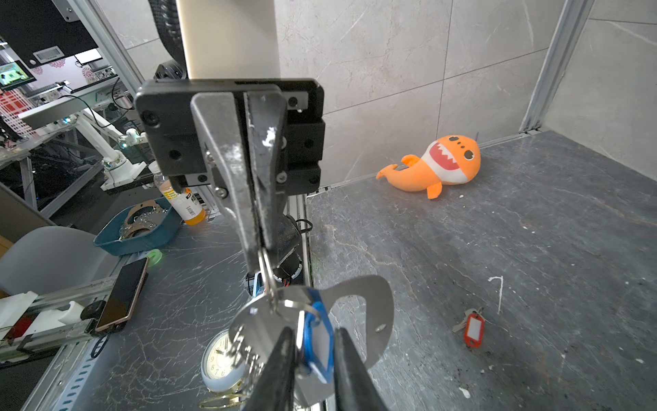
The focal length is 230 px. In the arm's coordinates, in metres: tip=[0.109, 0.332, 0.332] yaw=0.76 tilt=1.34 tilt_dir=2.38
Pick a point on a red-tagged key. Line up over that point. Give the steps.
Red-tagged key: pixel (473, 337)
Spot straight below the gripper: below the image
Gap right in the image ~ 0.185 m
Gap up in the image ~ 0.103 m
Image right, in the arm's axes = (cos(yaw), sin(yaw)) = (cos(0.76), sin(0.76)) = (0.725, 0.689)
Image up, in the arm's axes = (-sin(yaw), cos(yaw)) = (-0.689, 0.725)
Move = gap right * image right + gap up * image up = 0.185 * (0.725, 0.689) + 0.103 * (-0.689, 0.725) = (0.063, 0.202) m
Goal = tip + move = (0.109, 0.332) + (0.063, 0.202) = (0.172, 0.534) m
Distance to move = sqrt(0.063**2 + 0.202**2) = 0.212 m
Lined up before moving (within 0.02 m)? 0.212 >= 0.02, so no
